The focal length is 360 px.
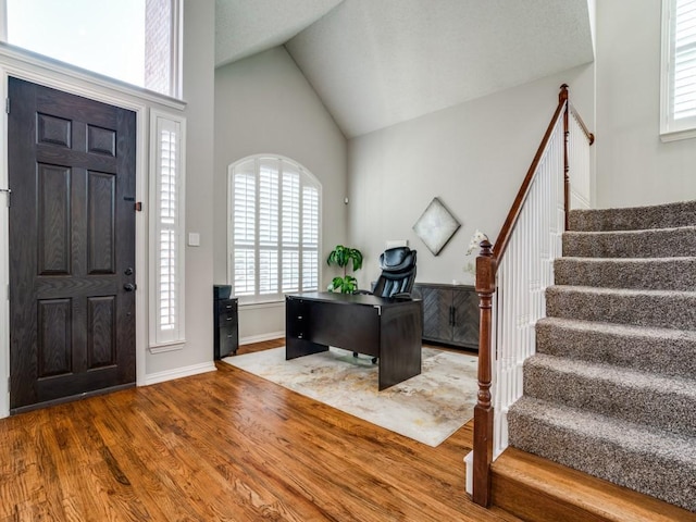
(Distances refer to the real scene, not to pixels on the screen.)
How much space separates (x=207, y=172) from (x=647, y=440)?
3861 millimetres

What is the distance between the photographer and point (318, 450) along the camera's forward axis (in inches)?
84.4

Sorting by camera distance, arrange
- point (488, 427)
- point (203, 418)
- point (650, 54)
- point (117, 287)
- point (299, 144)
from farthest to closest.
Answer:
point (299, 144) → point (650, 54) → point (117, 287) → point (203, 418) → point (488, 427)

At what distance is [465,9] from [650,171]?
8.79 ft

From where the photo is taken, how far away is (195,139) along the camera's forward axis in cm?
358

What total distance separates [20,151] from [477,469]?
3.68m

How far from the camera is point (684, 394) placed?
1.53 metres

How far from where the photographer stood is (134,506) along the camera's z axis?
5.42ft

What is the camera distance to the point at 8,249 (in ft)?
8.55

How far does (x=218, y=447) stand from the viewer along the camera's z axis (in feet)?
7.13

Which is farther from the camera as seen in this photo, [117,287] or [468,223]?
[468,223]

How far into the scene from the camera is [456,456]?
2070mm

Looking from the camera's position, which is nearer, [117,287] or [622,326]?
[622,326]

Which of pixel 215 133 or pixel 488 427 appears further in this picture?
pixel 215 133

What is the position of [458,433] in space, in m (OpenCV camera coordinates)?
(0.73, 1.14, 2.35)

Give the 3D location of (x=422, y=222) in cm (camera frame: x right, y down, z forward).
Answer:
(114, -59, 545)

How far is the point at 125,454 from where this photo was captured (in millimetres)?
2088

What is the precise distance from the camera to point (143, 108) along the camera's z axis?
3.22 m

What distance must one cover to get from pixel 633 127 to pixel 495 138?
146 centimetres

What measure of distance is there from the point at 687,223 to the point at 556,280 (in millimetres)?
1140

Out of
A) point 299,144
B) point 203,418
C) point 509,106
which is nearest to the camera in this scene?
point 203,418

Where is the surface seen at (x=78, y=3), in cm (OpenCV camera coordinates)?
(-247, -236, 326)

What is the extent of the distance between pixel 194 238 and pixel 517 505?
3.30 m
